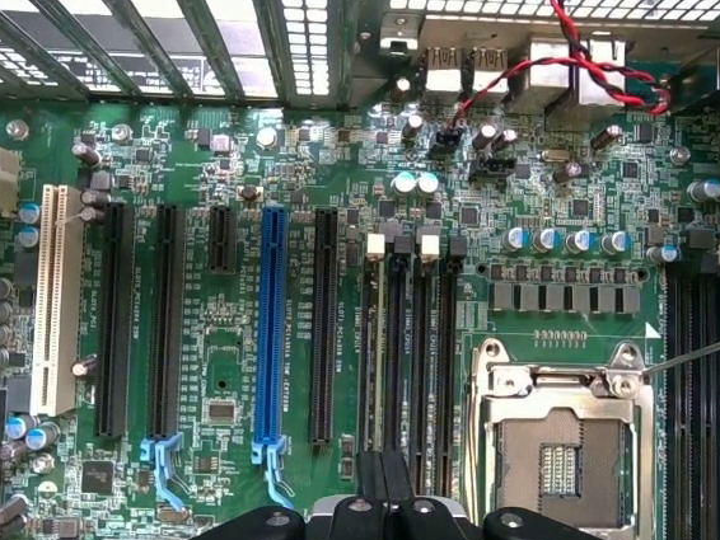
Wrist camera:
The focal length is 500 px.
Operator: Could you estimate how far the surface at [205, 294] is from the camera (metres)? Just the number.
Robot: 0.198
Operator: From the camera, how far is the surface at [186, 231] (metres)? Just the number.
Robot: 0.199
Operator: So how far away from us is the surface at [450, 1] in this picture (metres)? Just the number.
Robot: 0.166
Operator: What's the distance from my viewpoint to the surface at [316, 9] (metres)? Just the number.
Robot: 0.136
